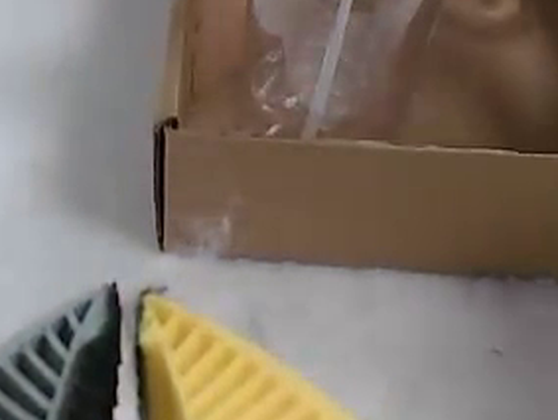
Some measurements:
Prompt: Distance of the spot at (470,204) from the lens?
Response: 8.9 inches

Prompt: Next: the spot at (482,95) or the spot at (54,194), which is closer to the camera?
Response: The spot at (54,194)

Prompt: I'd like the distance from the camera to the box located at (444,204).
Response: 8.9 inches

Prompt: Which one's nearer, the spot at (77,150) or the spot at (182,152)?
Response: The spot at (182,152)

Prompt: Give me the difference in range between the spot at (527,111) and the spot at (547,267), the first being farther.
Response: 1.8 inches

